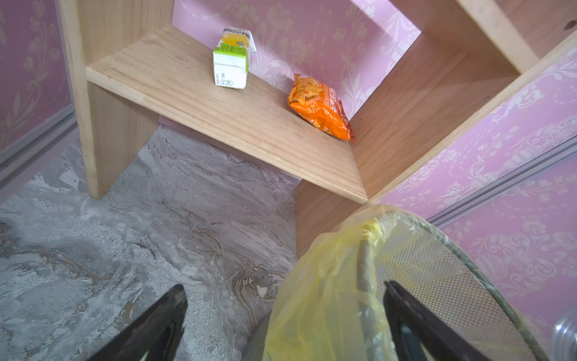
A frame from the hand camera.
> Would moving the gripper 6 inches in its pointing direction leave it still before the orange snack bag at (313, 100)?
yes
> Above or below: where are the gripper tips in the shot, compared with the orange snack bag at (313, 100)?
below
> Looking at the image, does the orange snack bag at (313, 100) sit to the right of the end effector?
yes
